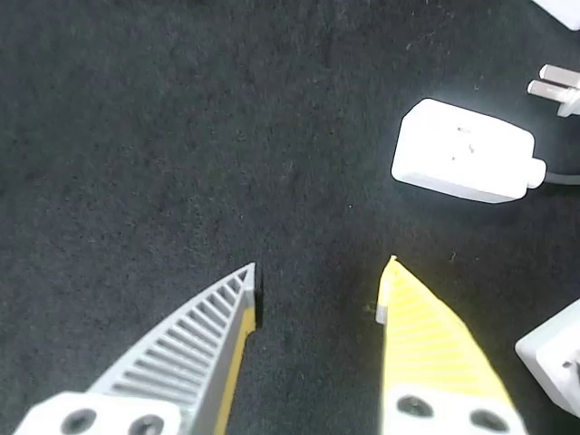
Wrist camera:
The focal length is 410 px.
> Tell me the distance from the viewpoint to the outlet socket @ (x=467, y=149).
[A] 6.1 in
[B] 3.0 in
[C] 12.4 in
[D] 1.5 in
A
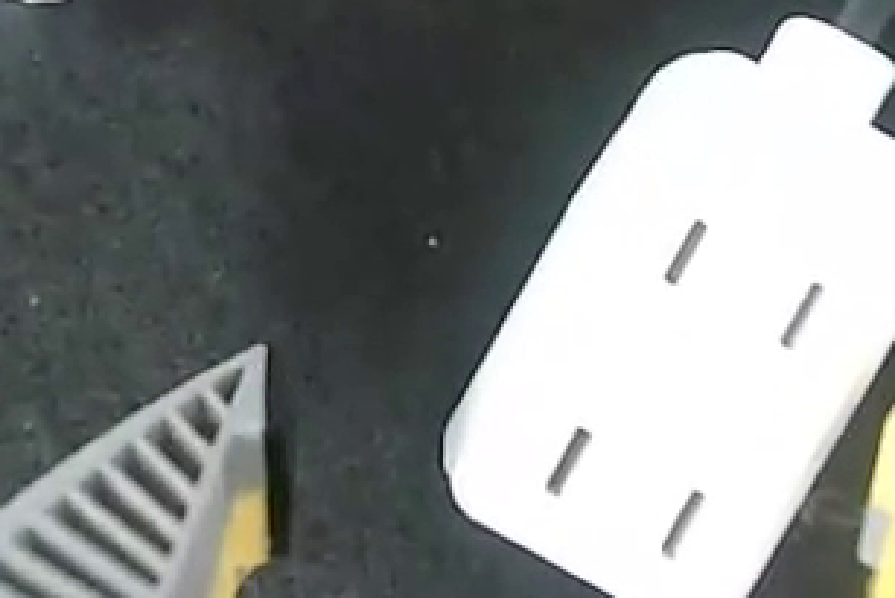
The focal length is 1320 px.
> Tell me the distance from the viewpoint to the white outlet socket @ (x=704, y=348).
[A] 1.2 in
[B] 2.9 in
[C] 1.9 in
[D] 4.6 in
D
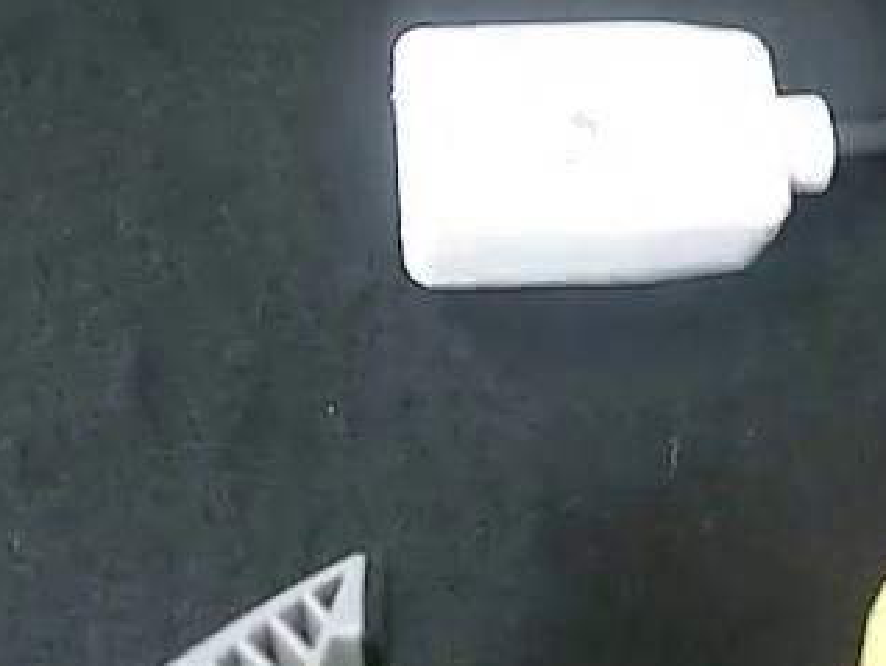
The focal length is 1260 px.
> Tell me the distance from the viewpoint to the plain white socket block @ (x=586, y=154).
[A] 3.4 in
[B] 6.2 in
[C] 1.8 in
B
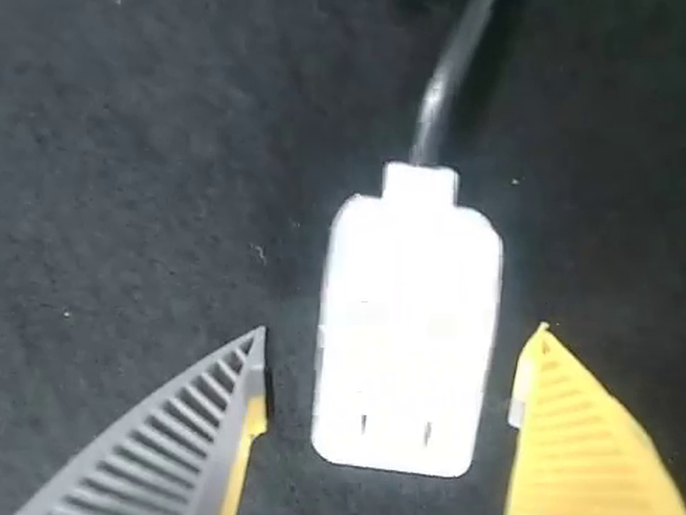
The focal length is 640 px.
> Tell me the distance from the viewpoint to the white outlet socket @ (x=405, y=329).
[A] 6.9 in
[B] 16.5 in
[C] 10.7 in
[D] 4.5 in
D
